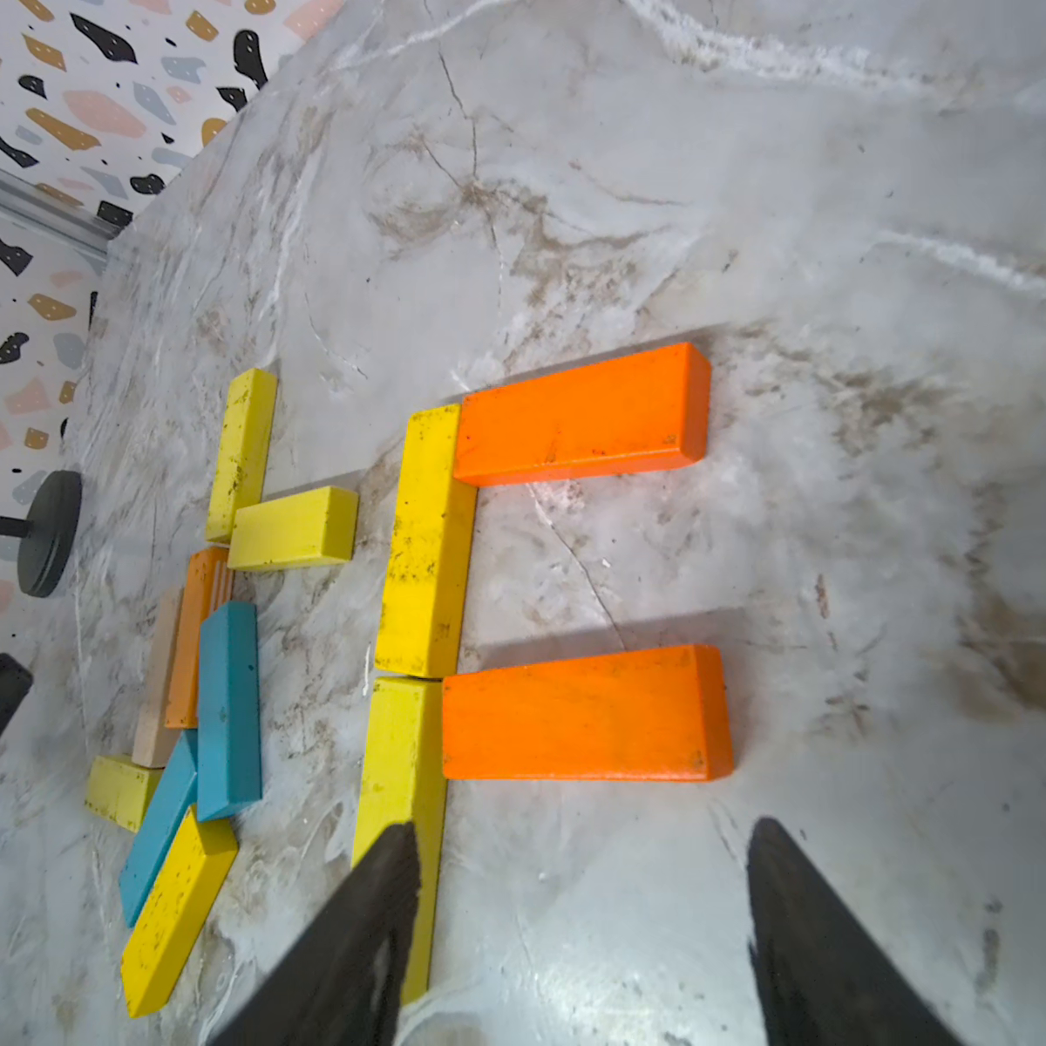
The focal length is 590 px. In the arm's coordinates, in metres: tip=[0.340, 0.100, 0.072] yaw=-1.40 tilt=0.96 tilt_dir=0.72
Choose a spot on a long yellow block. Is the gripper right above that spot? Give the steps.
Long yellow block: at (423, 601)
Spot straight below the gripper: (729, 813)
Error right in the image: about -0.098 m
Error up in the image: about 0.055 m
Image right, in the arm's axes = (cos(yaw), sin(yaw)) = (cos(-1.40), sin(-1.40)) = (0.170, -0.985)
Image up, in the arm's axes = (-sin(yaw), cos(yaw)) = (0.985, 0.170)
Move = error right * image right + error up * image up = -0.098 * (0.170, -0.985) + 0.055 * (0.985, 0.170) = (0.038, 0.106) m
Goal = tip + move = (0.340, 0.100) + (0.038, 0.106) = (0.378, 0.206) m
Length of the move = sqrt(0.038^2 + 0.106^2) = 0.113 m
Lined up (within 0.02 m)? 0.113 >= 0.02, so no
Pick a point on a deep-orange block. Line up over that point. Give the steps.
Deep-orange block: at (626, 716)
Spot straight below the gripper: (729, 813)
Error right in the image: about -0.019 m
Error up in the image: about 0.020 m
Image right, in the arm's axes = (cos(yaw), sin(yaw)) = (cos(-1.40), sin(-1.40)) = (0.170, -0.985)
Image up, in the arm's axes = (-sin(yaw), cos(yaw)) = (0.985, 0.170)
Move = error right * image right + error up * image up = -0.019 * (0.170, -0.985) + 0.020 * (0.985, 0.170) = (0.016, 0.022) m
Goal = tip + move = (0.340, 0.100) + (0.016, 0.022) = (0.356, 0.122) m
Length of the move = sqrt(0.016^2 + 0.022^2) = 0.027 m
Already lined up (within 0.02 m)? 0.027 >= 0.02, so no
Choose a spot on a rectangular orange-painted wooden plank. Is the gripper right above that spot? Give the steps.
Rectangular orange-painted wooden plank: at (207, 594)
Spot straight below the gripper: (729, 813)
Error right in the image: about -0.279 m
Error up in the image: about 0.077 m
Image right, in the arm's axes = (cos(yaw), sin(yaw)) = (cos(-1.40), sin(-1.40)) = (0.170, -0.985)
Image up, in the arm's axes = (-sin(yaw), cos(yaw)) = (0.985, 0.170)
Move = error right * image right + error up * image up = -0.279 * (0.170, -0.985) + 0.077 * (0.985, 0.170) = (0.028, 0.288) m
Goal = tip + move = (0.340, 0.100) + (0.028, 0.288) = (0.368, 0.388) m
Length of the move = sqrt(0.028^2 + 0.288^2) = 0.289 m
Lined up (within 0.02 m)? 0.289 >= 0.02, so no
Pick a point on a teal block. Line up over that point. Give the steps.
Teal block: at (231, 746)
Spot straight below the gripper: (729, 813)
Error right in the image: about -0.228 m
Error up in the image: about 0.008 m
Image right, in the arm's axes = (cos(yaw), sin(yaw)) = (cos(-1.40), sin(-1.40)) = (0.170, -0.985)
Image up, in the arm's axes = (-sin(yaw), cos(yaw)) = (0.985, 0.170)
Move = error right * image right + error up * image up = -0.228 * (0.170, -0.985) + 0.008 * (0.985, 0.170) = (-0.031, 0.226) m
Goal = tip + move = (0.340, 0.100) + (-0.031, 0.226) = (0.309, 0.326) m
Length of the move = sqrt((-0.031)^2 + 0.226^2) = 0.228 m
Already lined up (within 0.02 m)? 0.228 >= 0.02, so no
